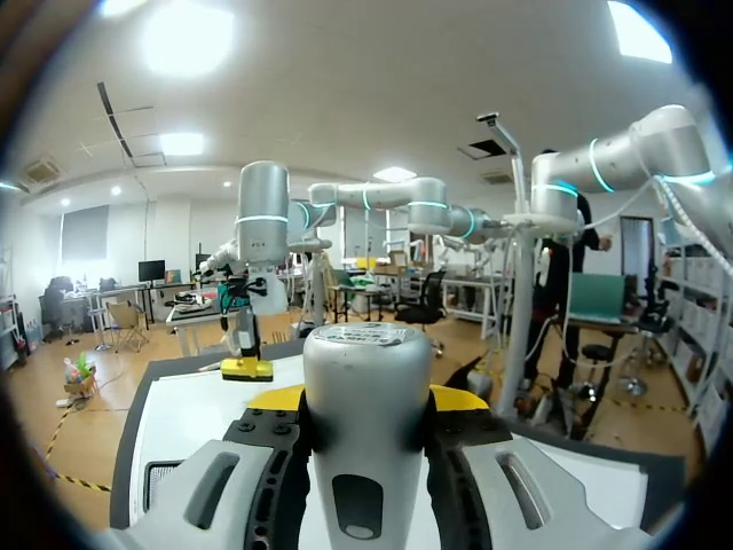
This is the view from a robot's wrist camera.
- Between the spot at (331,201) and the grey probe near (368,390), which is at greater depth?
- The spot at (331,201).
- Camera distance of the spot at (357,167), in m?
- ~3.839 m.
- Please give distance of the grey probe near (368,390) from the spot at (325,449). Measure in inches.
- ~1.4 in.
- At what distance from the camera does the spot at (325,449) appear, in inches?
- ~3.0 in.
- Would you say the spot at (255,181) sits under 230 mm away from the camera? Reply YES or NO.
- NO.
